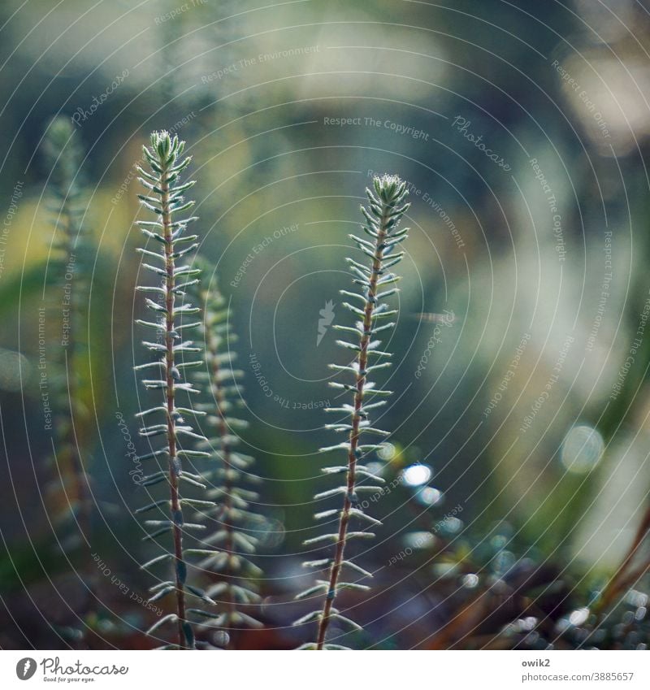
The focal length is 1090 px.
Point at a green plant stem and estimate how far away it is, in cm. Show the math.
Position in the image: (171, 416)
Edges: (164, 172), (180, 647)
Size in the image = sqrt((180 - 164)^2 + (647 - 172)^2) = 475 px
True size ≈ 11.8 cm
Depth = focal length * true size / size in the image = 1090 * 11.8 / 475 = 27.1 cm
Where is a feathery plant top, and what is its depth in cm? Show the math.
Position in the image: (360, 392)
Edges: (324, 646), (389, 175)
Size in the image = sqrt((389 - 324)^2 + (646 - 175)^2) = 475 px
True size ≈ 12.2 cm
Depth = focal length * true size / size in the image = 1090 * 12.2 / 475 = 28.0 cm
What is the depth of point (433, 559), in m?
0.32
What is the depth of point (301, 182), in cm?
32.0
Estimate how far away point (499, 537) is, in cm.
32.2
